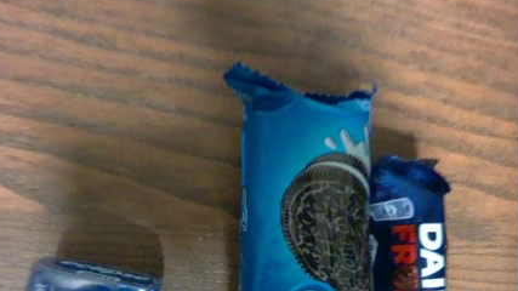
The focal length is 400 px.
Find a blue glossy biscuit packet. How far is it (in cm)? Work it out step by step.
Position in the image: (305, 273)
Edge pixels: (240, 236), (366, 236)
Size in the image = 366 - 240 = 126 px
Physical size: about 3.9 cm
Depth = focal length * physical size / size in the image = 400 * 3.9 / 126 = 12.4 cm
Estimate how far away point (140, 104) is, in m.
0.15
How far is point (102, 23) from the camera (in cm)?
14.9
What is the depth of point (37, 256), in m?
0.14
